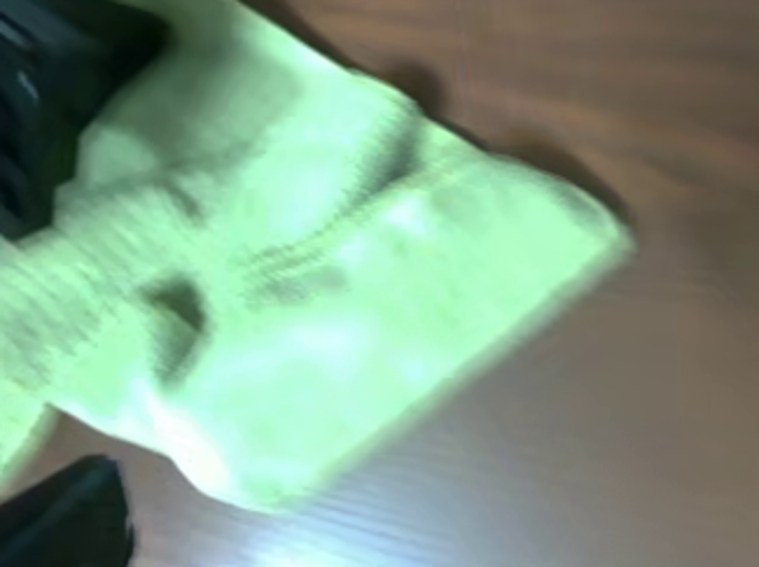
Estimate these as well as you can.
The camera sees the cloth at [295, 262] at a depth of 28 centimetres.
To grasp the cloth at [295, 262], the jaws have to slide left.
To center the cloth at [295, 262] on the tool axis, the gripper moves 6 centimetres left and 5 centimetres down.
